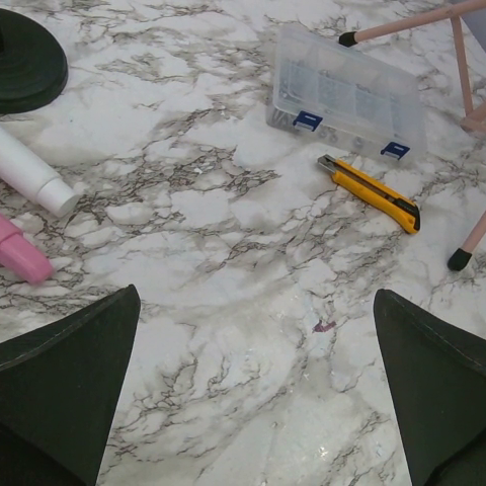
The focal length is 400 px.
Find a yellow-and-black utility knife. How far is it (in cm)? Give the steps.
Position in the image: (377, 194)
Edge pixels: (323, 157), (420, 224)
Size in the image = √((420 − 323)² + (224 − 157)²) = 118 px
True size ≈ 13.9 cm
Distance from the camera = focal length × true size ÷ size in the image = 400 × 13.9 ÷ 118 = 47.1 cm
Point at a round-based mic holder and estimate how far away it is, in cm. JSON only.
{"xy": [5, 61], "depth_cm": 35.1}
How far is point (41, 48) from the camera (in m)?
0.372
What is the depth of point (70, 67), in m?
0.396
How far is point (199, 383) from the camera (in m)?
0.322
